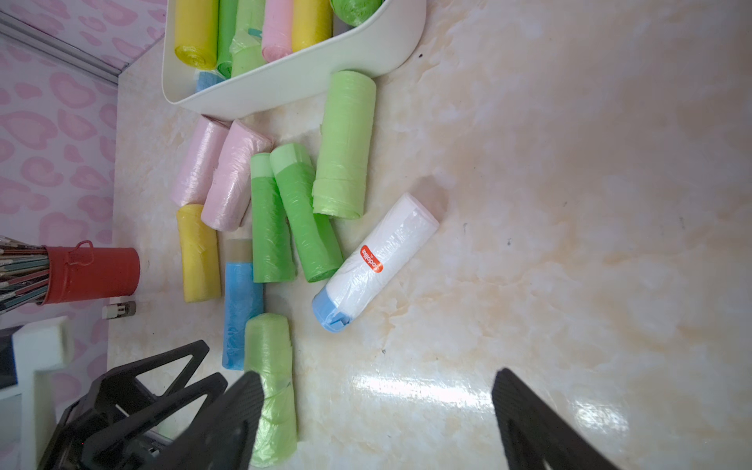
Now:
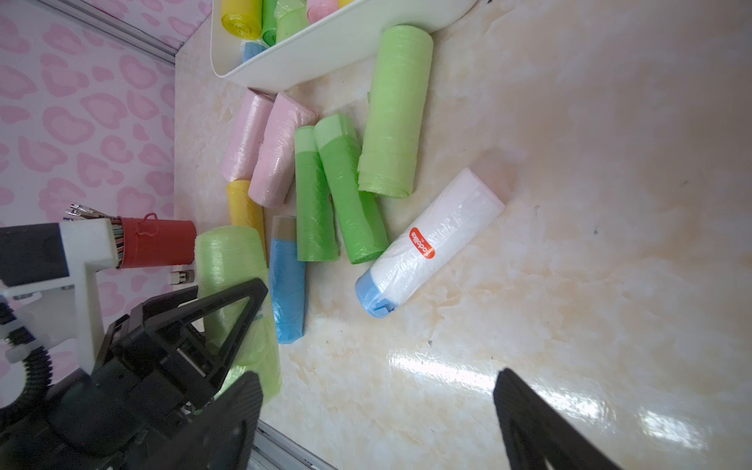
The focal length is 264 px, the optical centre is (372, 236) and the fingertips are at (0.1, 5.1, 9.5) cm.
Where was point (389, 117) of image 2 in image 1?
[339, 148]
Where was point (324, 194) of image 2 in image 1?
[280, 217]
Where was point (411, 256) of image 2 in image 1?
[362, 271]
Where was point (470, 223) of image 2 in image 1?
[411, 239]
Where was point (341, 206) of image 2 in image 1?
[297, 228]
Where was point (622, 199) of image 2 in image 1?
[526, 217]
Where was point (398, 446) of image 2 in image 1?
[358, 458]
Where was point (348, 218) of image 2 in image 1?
[304, 239]
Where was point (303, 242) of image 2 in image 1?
[259, 264]
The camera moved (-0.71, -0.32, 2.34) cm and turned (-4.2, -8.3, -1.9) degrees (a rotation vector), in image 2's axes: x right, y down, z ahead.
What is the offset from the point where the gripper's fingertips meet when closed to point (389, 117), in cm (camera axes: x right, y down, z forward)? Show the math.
Match in image 1: (339, 148)
Lens distortion: small
Corrected for the turn = (339, 148) rotated by (4.2, 8.3, 1.9) degrees = (380, 126)
Disparity in x = 380 - 389 = -9 px, too small to triangulate
Depth: about 23.3 cm
Right of the camera: about 1.5 cm
Down from the camera: about -9.8 cm
From the fingertips = (right, down, depth) - fingertips = (1.5, -9.8, 23.3) - (0.1, 5.1, 9.5) = (1.4, -14.9, 13.8) cm
Between the fingers? no
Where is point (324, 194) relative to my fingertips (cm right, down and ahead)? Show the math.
Match in image 1: (280, 217)
Lens distortion: small
Corrected for the turn = (280, 217) rotated by (4.2, 8.3, 1.9) degrees = (322, 196)
Disparity in x = 322 - 324 = -2 px, too small to triangulate
Depth: about 30.8 cm
Right of the camera: about -5.7 cm
Down from the camera: about -4.5 cm
From the fingertips = (right, down, depth) - fingertips = (-5.7, -4.5, 30.8) - (0.1, 5.1, 9.5) = (-5.8, -9.6, 21.3) cm
Between the fingers? no
